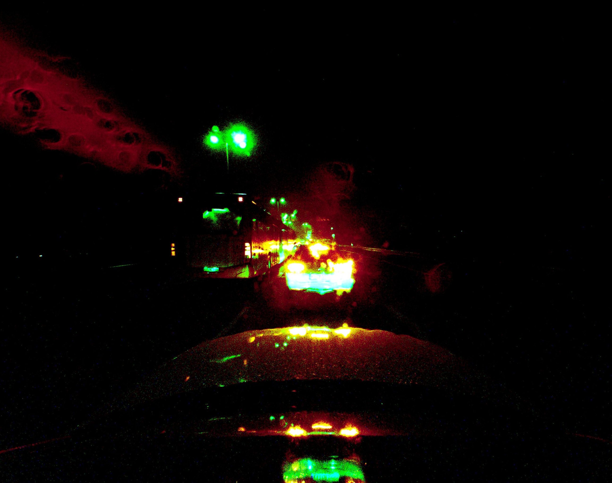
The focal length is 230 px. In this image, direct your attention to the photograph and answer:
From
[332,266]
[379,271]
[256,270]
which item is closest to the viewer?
[332,266]

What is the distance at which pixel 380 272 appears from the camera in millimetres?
10694

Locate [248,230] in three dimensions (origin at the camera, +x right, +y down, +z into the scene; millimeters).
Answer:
(-1929, -301, 7124)

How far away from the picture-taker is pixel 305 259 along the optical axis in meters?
5.68

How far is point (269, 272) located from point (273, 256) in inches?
52.8

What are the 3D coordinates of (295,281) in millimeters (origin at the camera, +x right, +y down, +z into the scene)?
(-354, 989, 5508)

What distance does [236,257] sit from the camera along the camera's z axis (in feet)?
23.3

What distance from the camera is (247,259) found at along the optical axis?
712 cm

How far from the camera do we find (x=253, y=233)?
7.33 m

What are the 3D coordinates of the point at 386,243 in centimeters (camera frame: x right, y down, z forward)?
(991, 46, 2970)

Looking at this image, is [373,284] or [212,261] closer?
[212,261]

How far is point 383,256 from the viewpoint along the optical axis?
771 inches

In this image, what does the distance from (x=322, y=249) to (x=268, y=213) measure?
482 centimetres

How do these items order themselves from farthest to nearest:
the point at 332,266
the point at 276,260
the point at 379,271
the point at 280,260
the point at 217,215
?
the point at 280,260 → the point at 276,260 → the point at 379,271 → the point at 217,215 → the point at 332,266

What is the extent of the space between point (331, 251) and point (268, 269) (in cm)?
514

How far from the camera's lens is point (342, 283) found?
5.48 m

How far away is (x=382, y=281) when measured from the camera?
846cm

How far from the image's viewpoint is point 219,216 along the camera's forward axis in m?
7.06

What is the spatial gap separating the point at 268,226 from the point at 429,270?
7832 mm

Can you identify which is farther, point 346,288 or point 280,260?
point 280,260

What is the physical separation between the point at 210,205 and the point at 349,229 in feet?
186

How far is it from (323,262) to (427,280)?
510 cm

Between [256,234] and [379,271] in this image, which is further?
[379,271]
